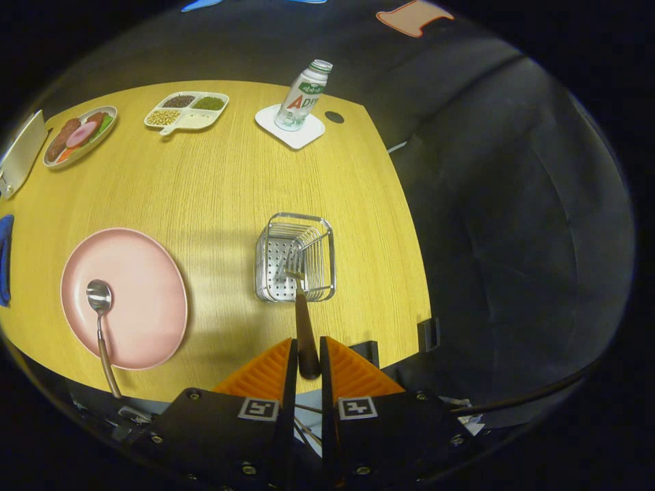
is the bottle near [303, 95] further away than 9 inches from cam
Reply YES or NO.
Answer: YES
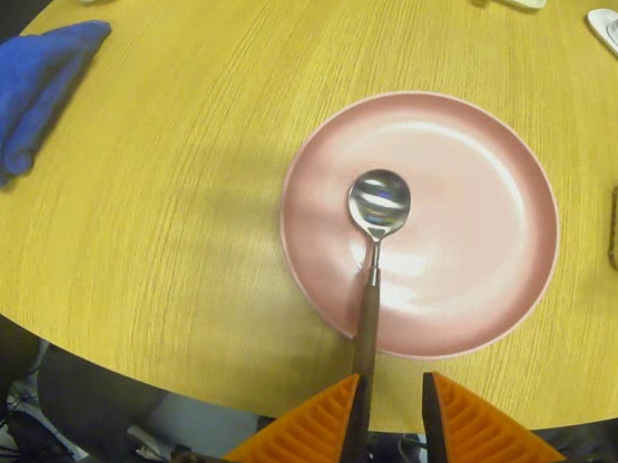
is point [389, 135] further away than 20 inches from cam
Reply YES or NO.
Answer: NO
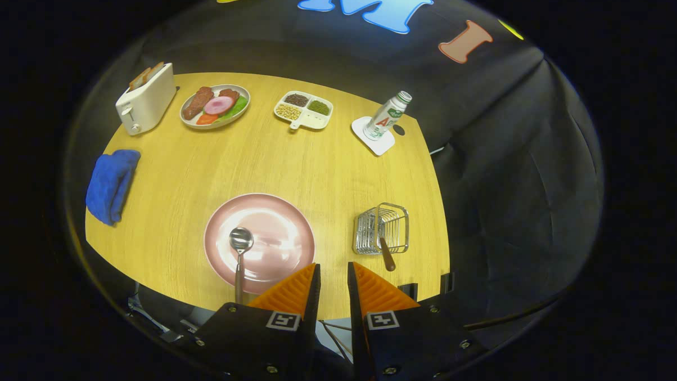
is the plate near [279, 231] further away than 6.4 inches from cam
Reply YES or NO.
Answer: YES
